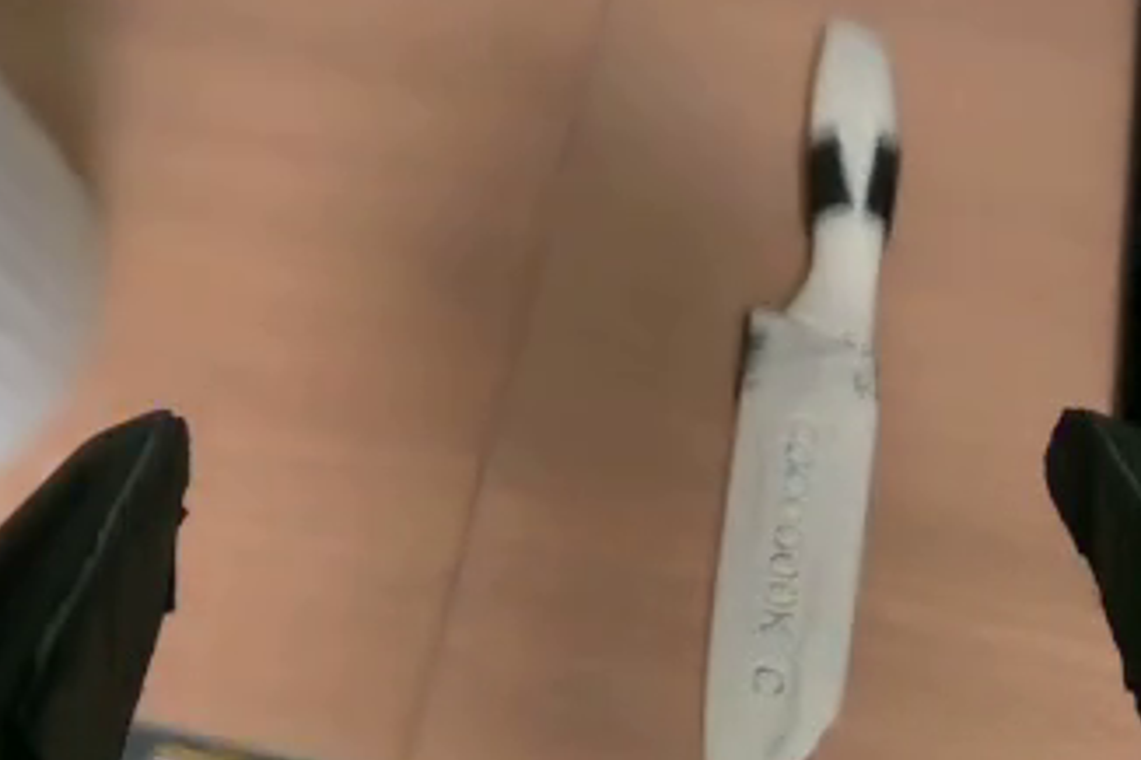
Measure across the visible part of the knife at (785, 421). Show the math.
Physical size: about 4.0 cm
Endpoints: (738, 416), (874, 432)
Size in the image = sqrt((874 - 738)^2 + (432 - 416)^2) = 137 px
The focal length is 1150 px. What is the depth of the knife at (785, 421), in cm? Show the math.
Distance = focal length * physical size / size in the image = 1150 * 4.0 / 137 = 33.6 cm
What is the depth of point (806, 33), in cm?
40.3
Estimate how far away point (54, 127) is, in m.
0.398
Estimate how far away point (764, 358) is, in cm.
34.9
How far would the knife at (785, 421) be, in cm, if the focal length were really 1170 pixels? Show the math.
Distance = focal length * physical size / size in the image = 1170 * 4.0 / 137 = 34.2 cm
